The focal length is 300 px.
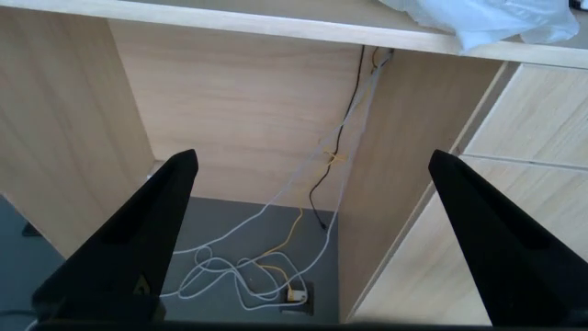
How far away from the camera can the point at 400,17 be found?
333mm

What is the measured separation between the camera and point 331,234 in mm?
1280

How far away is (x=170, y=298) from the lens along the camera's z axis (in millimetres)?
1116

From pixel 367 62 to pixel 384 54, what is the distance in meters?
0.051

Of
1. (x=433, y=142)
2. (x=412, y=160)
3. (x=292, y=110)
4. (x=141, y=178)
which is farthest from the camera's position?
(x=141, y=178)

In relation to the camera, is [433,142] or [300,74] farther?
[300,74]

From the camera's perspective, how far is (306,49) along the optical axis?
0.846 m

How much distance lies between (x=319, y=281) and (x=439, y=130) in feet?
2.708

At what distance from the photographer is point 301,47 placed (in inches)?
33.29

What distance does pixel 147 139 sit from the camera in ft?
3.686

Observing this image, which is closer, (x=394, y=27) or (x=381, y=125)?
(x=394, y=27)

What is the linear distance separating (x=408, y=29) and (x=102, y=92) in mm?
845

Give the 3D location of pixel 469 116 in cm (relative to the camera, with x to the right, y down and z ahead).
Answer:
(22.9, -7.6, 41.4)

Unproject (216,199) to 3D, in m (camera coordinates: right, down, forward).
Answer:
(-0.332, 0.106, 1.364)

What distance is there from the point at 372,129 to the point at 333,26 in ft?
2.029

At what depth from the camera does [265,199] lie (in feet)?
4.394

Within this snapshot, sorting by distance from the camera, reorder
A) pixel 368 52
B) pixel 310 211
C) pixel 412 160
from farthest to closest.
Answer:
pixel 310 211 > pixel 368 52 > pixel 412 160

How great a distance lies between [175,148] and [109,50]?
0.391 meters

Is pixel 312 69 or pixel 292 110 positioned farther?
pixel 292 110

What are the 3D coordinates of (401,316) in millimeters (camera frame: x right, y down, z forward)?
(293, 387, 872)

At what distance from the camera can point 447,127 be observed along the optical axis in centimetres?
46.9

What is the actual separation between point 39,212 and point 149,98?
17.77 inches

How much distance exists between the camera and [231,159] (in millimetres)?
1180
